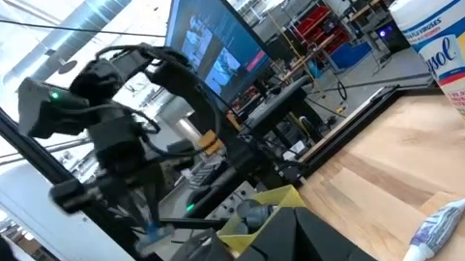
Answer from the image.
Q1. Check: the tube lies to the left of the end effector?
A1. no

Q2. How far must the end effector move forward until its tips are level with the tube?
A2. 18.3 cm

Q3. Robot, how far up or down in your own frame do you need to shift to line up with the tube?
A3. 12.2 cm down

